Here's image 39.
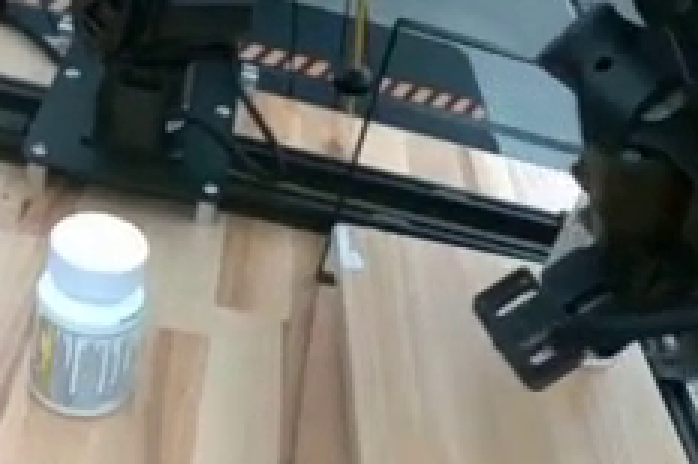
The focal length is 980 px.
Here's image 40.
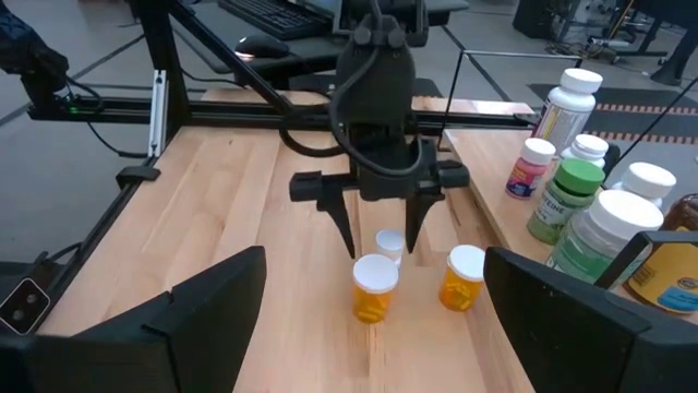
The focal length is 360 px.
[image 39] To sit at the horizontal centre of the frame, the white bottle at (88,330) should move right.
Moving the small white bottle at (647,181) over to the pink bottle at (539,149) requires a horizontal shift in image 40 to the left.
